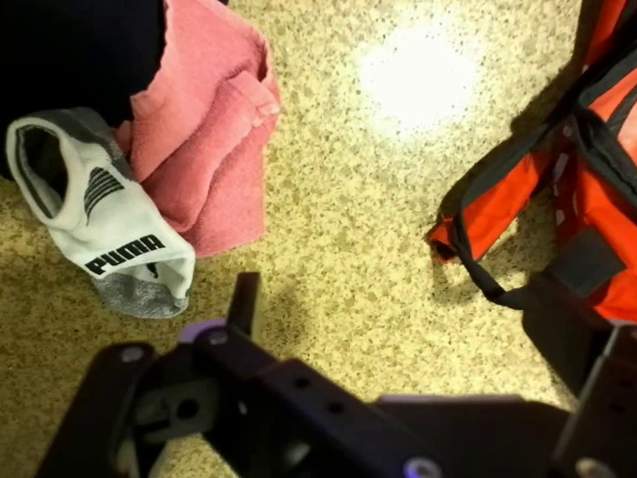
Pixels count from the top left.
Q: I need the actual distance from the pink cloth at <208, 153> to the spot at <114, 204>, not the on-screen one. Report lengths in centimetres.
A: 6.9
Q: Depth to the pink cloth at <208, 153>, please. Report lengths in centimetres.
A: 32.4
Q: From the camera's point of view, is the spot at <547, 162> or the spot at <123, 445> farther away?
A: spot at <547, 162>
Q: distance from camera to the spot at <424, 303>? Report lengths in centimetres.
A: 40.6
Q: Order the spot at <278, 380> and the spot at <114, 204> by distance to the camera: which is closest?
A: spot at <278, 380>
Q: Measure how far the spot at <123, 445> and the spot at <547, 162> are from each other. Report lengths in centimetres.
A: 36.6
